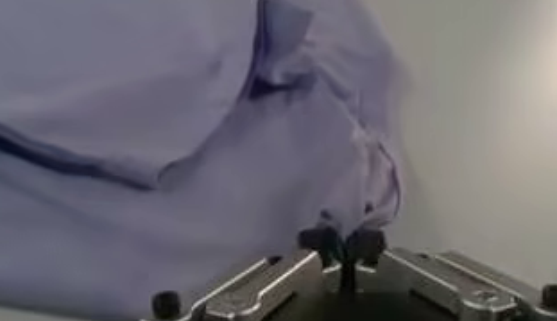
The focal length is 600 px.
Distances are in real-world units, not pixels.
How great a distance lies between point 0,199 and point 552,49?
39.6 centimetres

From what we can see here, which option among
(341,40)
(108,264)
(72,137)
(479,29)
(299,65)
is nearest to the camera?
(108,264)

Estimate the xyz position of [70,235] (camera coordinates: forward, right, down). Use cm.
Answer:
(22.7, -7.5, 2.7)

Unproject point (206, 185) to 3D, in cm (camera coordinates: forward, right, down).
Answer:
(25.5, -2.9, 1.0)

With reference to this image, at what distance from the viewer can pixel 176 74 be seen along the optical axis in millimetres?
296

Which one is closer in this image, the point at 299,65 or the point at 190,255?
the point at 190,255

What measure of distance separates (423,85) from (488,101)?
43 mm

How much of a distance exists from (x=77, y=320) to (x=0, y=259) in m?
0.034

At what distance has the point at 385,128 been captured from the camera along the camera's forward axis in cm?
31.3

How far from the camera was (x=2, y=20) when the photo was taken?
12.30 inches

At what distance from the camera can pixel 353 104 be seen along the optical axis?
31.1cm

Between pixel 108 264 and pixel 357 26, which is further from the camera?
pixel 357 26

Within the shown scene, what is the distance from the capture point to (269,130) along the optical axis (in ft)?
0.926

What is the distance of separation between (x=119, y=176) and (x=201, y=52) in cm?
10.2

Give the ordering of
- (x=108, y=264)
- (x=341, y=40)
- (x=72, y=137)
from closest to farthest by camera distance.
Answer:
(x=108, y=264), (x=72, y=137), (x=341, y=40)

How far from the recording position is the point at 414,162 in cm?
30.6

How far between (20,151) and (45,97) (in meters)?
0.029

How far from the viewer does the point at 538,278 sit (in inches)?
10.39

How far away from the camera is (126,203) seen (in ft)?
0.787

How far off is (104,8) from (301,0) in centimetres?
12.9

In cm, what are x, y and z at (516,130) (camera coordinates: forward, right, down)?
(34.9, 14.5, -1.8)

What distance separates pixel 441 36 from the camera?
1.372 feet

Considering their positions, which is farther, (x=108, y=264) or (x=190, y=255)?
(x=190, y=255)
